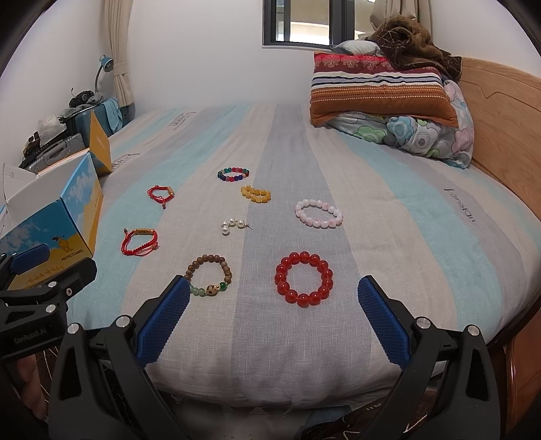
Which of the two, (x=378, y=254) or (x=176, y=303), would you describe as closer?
(x=176, y=303)

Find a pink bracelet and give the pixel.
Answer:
(319, 213)

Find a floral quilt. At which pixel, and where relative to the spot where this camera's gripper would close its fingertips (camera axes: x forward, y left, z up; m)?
[426,135], offset (0.459, -0.565, 0.357)

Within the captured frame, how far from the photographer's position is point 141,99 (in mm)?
1072

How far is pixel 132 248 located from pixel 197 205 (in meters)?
0.135

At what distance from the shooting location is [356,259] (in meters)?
0.259

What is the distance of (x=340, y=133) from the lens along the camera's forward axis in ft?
2.700

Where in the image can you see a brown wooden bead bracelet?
(209,276)

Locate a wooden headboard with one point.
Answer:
(500, 112)

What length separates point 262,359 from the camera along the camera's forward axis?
6.39 inches

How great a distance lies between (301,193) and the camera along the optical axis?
1.251ft

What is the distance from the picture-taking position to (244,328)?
18.6 centimetres

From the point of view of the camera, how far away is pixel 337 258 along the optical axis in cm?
26.0

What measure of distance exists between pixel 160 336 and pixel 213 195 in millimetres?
320

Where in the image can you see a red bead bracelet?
[303,278]

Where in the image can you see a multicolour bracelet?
(233, 173)

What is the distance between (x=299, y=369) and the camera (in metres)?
0.156

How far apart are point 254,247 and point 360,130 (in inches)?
30.10

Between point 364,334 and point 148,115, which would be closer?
point 364,334

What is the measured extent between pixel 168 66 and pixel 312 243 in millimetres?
1467

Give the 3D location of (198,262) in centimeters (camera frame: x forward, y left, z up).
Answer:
(24.4, 9.8, -5.2)

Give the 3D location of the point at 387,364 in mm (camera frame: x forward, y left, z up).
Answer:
(150, -112, -144)

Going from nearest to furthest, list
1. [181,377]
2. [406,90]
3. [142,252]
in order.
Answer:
[181,377], [142,252], [406,90]
